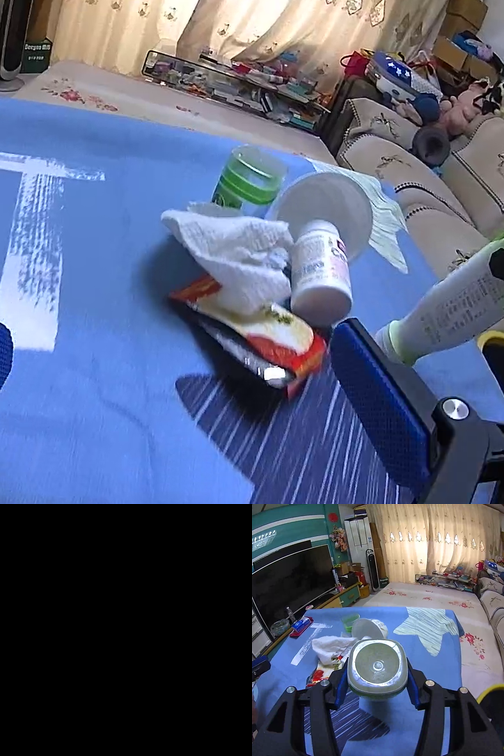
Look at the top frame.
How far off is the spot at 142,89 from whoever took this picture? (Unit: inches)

83.7 in

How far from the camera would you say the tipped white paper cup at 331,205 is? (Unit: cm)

33.5 cm

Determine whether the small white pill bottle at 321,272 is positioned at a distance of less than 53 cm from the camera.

yes

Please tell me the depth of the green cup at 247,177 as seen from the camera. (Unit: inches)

12.6 in

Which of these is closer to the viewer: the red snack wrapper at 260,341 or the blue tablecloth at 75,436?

the blue tablecloth

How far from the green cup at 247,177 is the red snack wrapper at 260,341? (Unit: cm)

14.3 cm

